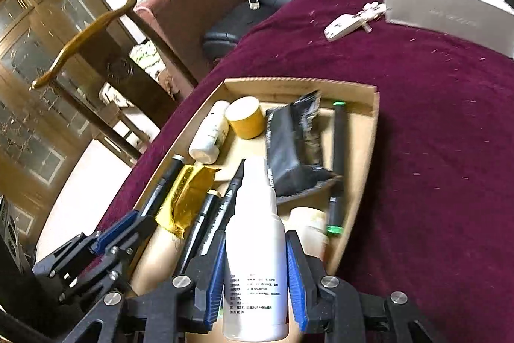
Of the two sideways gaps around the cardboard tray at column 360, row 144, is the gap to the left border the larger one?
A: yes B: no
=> A: yes
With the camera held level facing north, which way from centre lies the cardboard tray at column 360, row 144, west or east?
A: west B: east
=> B: east
